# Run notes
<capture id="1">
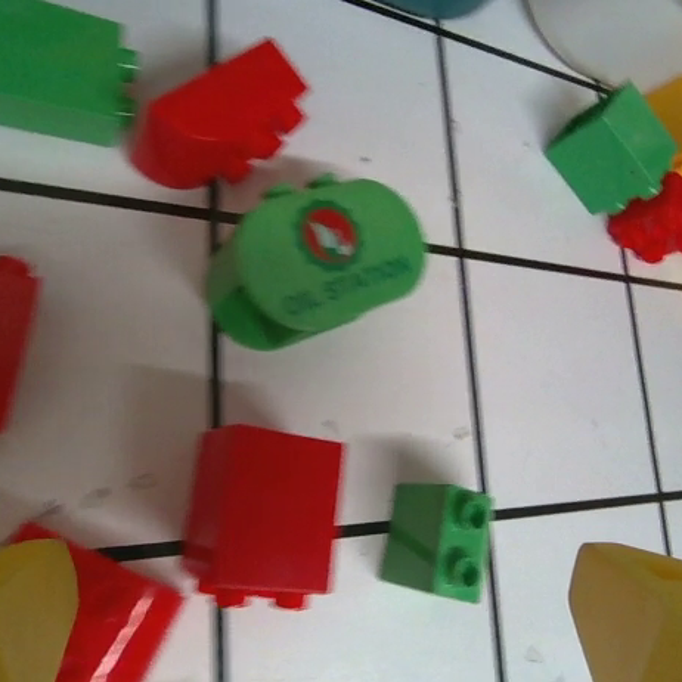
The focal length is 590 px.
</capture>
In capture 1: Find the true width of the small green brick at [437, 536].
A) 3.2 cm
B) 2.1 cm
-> A
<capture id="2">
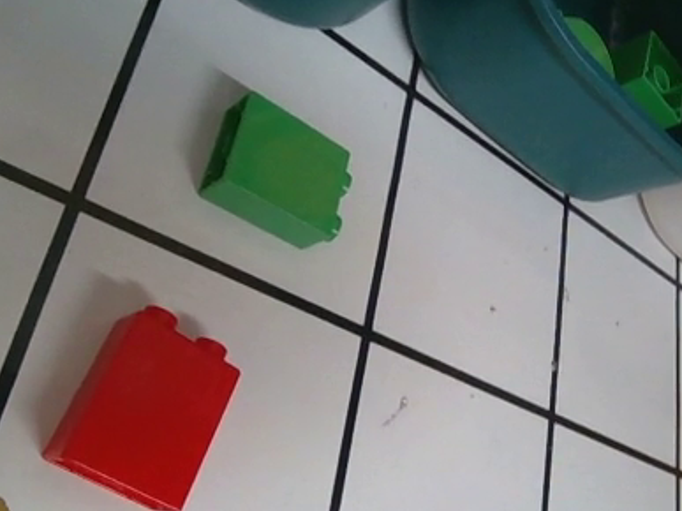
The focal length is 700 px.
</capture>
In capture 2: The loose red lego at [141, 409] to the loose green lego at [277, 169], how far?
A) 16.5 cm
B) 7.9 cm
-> B
